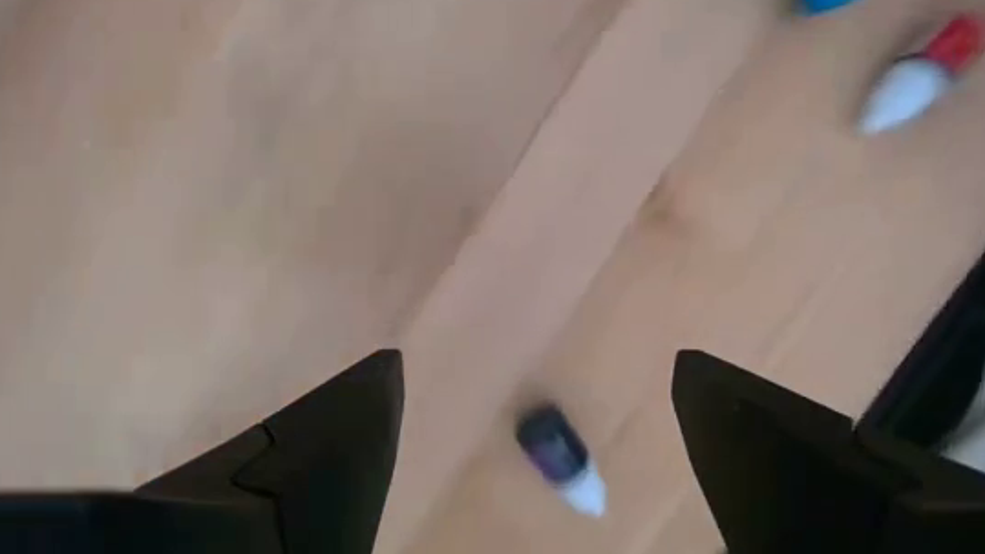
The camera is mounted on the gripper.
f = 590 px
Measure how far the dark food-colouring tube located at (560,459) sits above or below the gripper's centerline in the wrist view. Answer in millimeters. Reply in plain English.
In the wrist view, the vertical jog that puts the tool tip in line with the dark food-colouring tube located at (560,459) is 76 millimetres down.
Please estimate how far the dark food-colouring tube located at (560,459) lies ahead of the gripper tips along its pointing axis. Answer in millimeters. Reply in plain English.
The along-axis distance from the fingertips to the dark food-colouring tube located at (560,459) works out to 77 millimetres.
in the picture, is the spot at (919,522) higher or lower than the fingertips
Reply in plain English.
The spot at (919,522) is lower in the picture.
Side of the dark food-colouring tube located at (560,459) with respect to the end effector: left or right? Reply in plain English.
Measured against the claw, the dark food-colouring tube located at (560,459) lies right.
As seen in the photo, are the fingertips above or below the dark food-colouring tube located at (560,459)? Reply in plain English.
In the photo, the fingertips are above the dark food-colouring tube located at (560,459).
